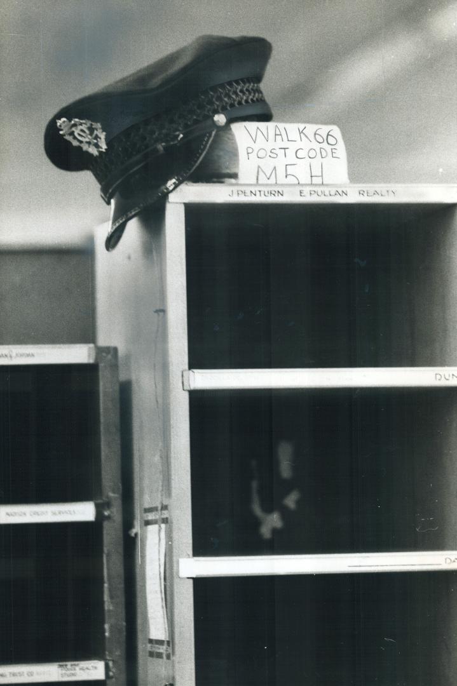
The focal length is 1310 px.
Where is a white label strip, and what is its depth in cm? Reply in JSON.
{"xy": [156, 581], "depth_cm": 146.0}
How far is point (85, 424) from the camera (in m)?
1.444
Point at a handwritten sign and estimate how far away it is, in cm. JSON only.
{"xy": [290, 153], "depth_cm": 141.1}
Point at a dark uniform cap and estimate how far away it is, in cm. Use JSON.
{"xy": [160, 122], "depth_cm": 139.5}
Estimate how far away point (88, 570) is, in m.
1.443
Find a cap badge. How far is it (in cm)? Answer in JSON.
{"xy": [84, 134], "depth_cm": 145.4}
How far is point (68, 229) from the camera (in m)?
1.617
